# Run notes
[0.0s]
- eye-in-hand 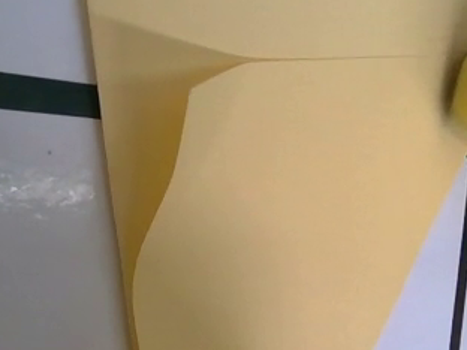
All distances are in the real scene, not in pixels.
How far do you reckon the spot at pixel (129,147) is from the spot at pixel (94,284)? 0.7 inches.
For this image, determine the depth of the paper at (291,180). 3.6 inches.
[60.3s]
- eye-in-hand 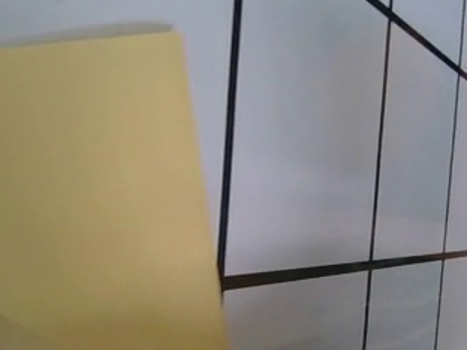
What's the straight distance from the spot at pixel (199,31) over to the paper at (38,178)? 2.3 inches.
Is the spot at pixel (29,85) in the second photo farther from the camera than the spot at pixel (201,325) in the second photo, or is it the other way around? The spot at pixel (201,325) in the second photo.
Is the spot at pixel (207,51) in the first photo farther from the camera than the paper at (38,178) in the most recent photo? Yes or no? No.
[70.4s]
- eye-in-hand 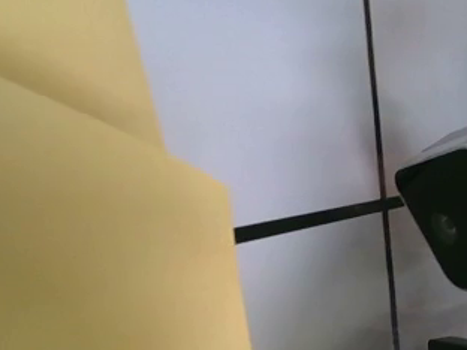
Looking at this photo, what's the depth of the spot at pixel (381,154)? 7.5 inches.
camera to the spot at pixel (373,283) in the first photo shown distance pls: 4.1 inches.
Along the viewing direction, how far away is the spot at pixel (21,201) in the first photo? 2.7 inches.
